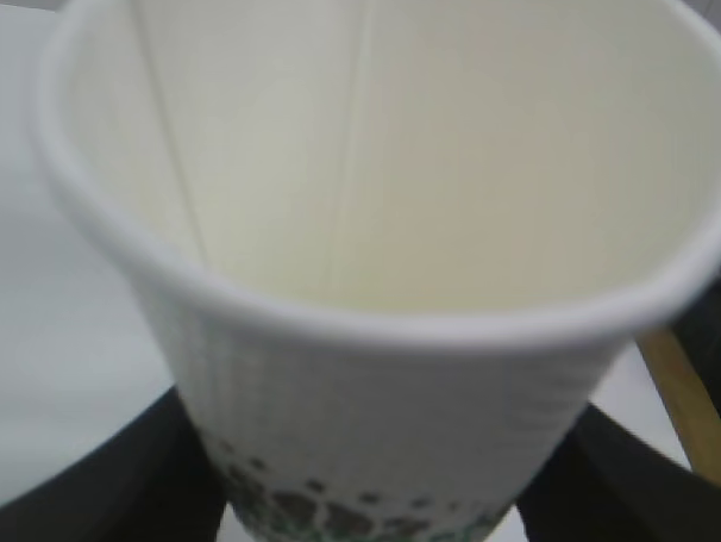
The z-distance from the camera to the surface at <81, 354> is twenty-five centimetres.
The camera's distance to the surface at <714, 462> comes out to twenty-five centimetres.
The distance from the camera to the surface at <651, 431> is twenty-six centimetres.
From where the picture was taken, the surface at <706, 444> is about twenty-six centimetres away.
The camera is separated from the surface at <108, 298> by twenty-seven centimetres.
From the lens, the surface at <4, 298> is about twenty-seven centimetres away.
